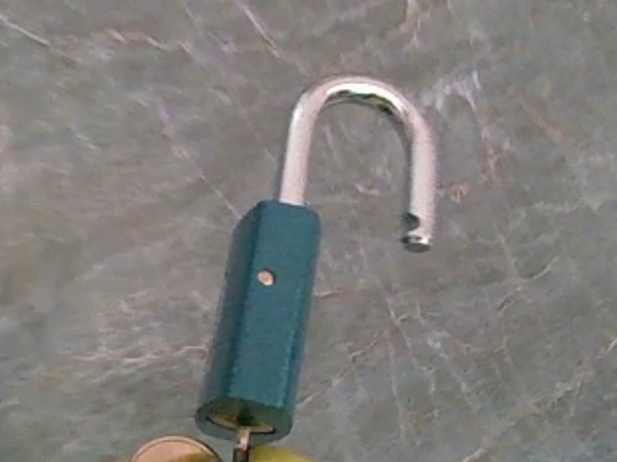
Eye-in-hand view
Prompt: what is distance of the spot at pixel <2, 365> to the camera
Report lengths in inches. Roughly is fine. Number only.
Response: 6

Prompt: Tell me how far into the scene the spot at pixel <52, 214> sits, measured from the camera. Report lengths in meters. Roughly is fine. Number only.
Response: 0.16

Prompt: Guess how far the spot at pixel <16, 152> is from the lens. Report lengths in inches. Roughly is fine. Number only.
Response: 6

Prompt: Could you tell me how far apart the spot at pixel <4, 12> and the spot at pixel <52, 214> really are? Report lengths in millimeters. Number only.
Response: 44

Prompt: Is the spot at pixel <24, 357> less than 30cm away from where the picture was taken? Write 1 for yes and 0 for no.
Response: 1

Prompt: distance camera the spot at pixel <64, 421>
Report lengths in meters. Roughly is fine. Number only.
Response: 0.15

